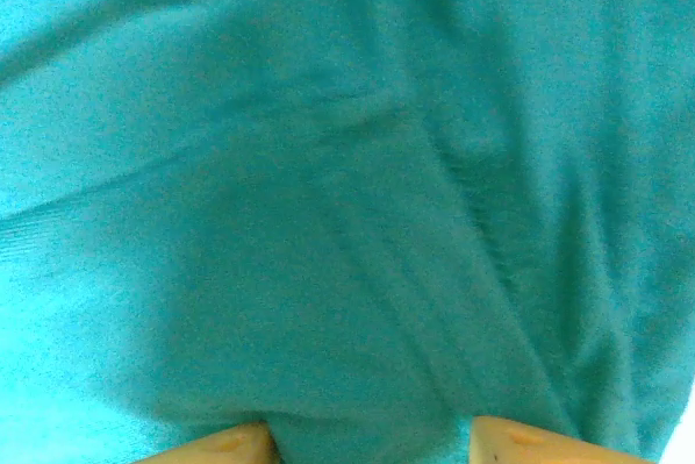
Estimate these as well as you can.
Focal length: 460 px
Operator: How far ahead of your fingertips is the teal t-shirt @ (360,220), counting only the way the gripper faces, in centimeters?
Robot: 0.7 centimeters
